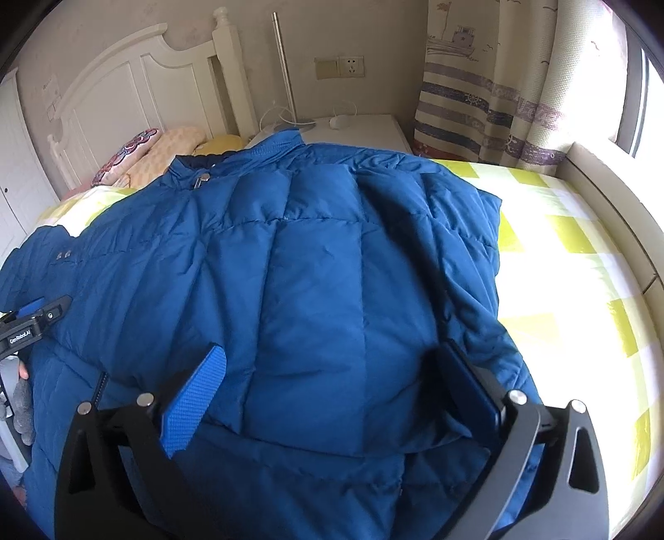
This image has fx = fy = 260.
which of point (514, 96) and the striped curtain near (477, 104) does the camera see from farther away
The striped curtain near (477, 104)
How far into the scene is the white nightstand near (361, 129), counting from the camera? Round it.
Approximately 71 cm
From the camera's point of view, is point (409, 416) more than 5.7 cm away?
Yes
At what distance from the camera does point (321, 59) appear? Round it.
Approximately 66 cm
Give the depth of point (406, 247) relative to the camera. Round it.
Approximately 13 cm
Could you tell me how far apart the white nightstand near (361, 129) and the striped curtain near (477, 104) really are? Round it.
Approximately 38 cm
